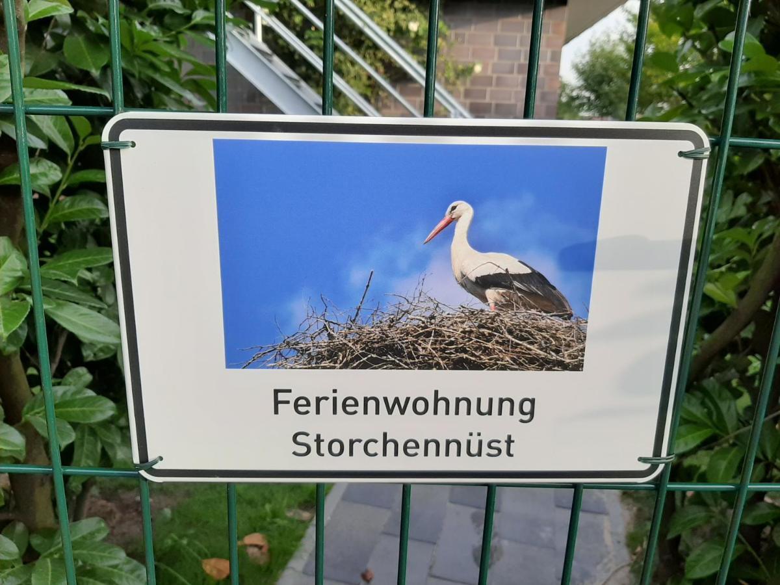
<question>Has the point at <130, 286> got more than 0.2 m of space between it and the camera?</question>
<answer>Yes.</answer>
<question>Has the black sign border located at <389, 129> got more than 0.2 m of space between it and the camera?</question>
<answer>Yes.</answer>
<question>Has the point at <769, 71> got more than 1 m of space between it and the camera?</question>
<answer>No.</answer>
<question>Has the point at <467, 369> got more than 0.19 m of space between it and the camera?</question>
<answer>Yes.</answer>
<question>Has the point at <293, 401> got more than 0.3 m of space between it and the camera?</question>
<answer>Yes.</answer>
